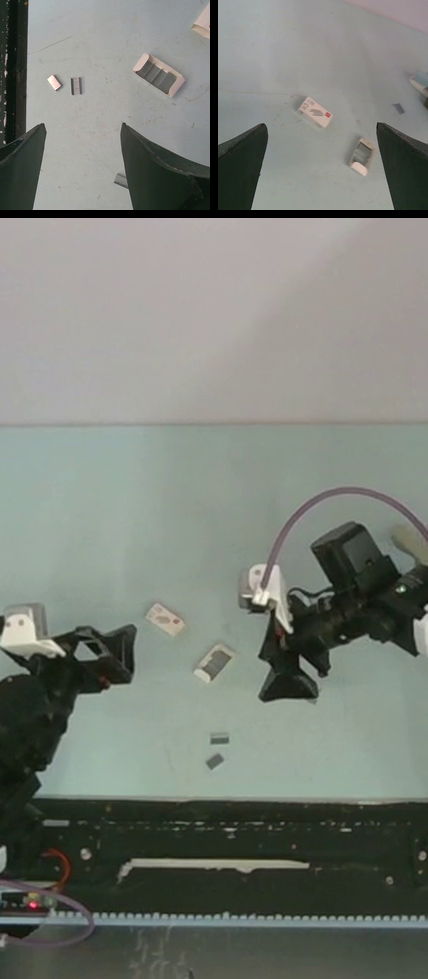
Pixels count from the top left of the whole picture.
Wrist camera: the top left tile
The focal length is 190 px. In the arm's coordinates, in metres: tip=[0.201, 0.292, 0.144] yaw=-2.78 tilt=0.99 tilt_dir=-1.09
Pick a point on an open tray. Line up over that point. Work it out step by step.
Open tray: pixel (159, 75)
Where the gripper would land: (99, 126)
Offset right in the image ≈ 0.086 m
Offset up in the image ≈ 0.071 m
Image right, in the arm's axes = (cos(yaw), sin(yaw)) = (cos(-2.78), sin(-2.78)) = (-0.935, -0.354)
Image up, in the arm's axes = (-sin(yaw), cos(yaw)) = (0.354, -0.935)
Move = offset right × image right + offset up × image up = 0.086 × (-0.935, -0.354) + 0.071 × (0.354, -0.935) = (-0.055, -0.097) m
New position = tip + move = (0.201, 0.292) + (-0.055, -0.097) = (0.146, 0.195) m
Length of the move = √((-0.055)² + (-0.097)²) = 0.112 m
Lined up already (within 0.02 m)? 0.112 ≥ 0.02, so no
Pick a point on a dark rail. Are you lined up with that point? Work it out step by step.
Dark rail: pixel (14, 66)
Where the gripper would land: (99, 126)
Offset right in the image ≈ -0.144 m
Offset up in the image ≈ 0.102 m
Image right, in the arm's axes = (cos(yaw), sin(yaw)) = (cos(-2.78), sin(-2.78)) = (-0.935, -0.354)
Image up, in the arm's axes = (-sin(yaw), cos(yaw)) = (0.354, -0.935)
Move = offset right × image right + offset up × image up = -0.144 × (-0.935, -0.354) + 0.102 × (0.354, -0.935) = (0.171, -0.044) m
New position = tip + move = (0.201, 0.292) + (0.171, -0.044) = (0.372, 0.248) m
Length of the move = √(0.171² + (-0.044)²) = 0.177 m
Lined up (within 0.02 m)? 0.177 ≥ 0.02, so no
